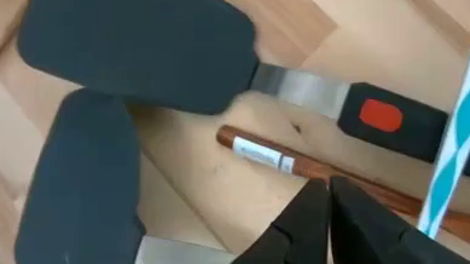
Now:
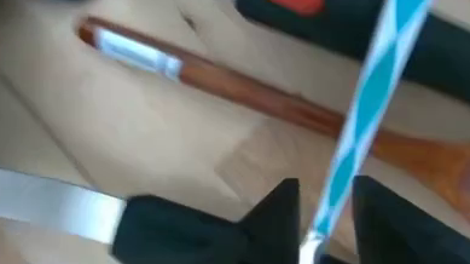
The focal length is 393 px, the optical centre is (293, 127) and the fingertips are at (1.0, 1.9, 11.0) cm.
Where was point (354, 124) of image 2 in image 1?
[429, 207]
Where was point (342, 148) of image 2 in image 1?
[420, 224]
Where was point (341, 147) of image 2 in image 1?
[419, 223]
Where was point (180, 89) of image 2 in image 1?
[291, 178]
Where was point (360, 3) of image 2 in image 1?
[430, 122]
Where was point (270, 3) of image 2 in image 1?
[362, 123]
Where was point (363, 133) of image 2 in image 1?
[435, 214]
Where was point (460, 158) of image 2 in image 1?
out of view
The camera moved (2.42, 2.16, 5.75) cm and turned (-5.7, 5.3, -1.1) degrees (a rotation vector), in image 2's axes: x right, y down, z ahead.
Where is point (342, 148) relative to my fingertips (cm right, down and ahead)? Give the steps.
In image 1: (420, 224)
Lens distortion: small
Corrected for the turn = (420, 224) rotated by (5.7, -5.3, 1.1) degrees = (377, 183)
Shift in x = 377 − 342 = 35 px
Pixels from centre = 377 − 293 = 84 px
Depth = (focal length × move right − pixels from centre × move ahead) ÷ shift = (393 × 2.42 − 84 × 5.75) ÷ 35 = (951.06 − 483) ÷ 35 = 468.06 ÷ 35 = 13.4 cm
Right of the camera = (x − centre x) × depth ÷ focal length = (342 − 293) × 13.4 ÷ 393 = 1.7 cm
Down from the camera = (y − centre y) × depth ÷ focal length = (148 − 127) × 13.4 ÷ 393 = 0.7 cm
Offset = (right, down, depth) − fingertips = (1.7, 0.7, 13.4) − (1.0, 1.9, 11.0) = (0.7, -1.2, 2.4) cm
Between the fingers? no
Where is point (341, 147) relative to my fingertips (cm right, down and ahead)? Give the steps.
In image 1: (419, 223)
Lens distortion: small
Corrected for the turn = (419, 223) rotated by (5.7, -5.3, 1.1) degrees = (377, 183)
Shift in x = 377 − 341 = 36 px
Pixels from centre = 377 − 293 = 84 px
Depth = (focal length × move right − pixels from centre × move ahead) ÷ shift = (393 × 2.42 − 84 × 5.75) ÷ 36 = (951.06 − 483) ÷ 36 = 468.06 ÷ 36 = 13.0 cm
Right of the camera = (x − centre x) × depth ÷ focal length = (341 − 293) × 13.0 ÷ 393 = 1.6 cm
Down from the camera = (y − centre y) × depth ÷ focal length = (147 − 127) × 13.0 ÷ 393 = 0.7 cm
Offset = (right, down, depth) − fingertips = (1.6, 0.7, 13.0) − (1.0, 1.9, 11.0) = (0.6, -1.2, 2.0) cm
Between the fingers? no
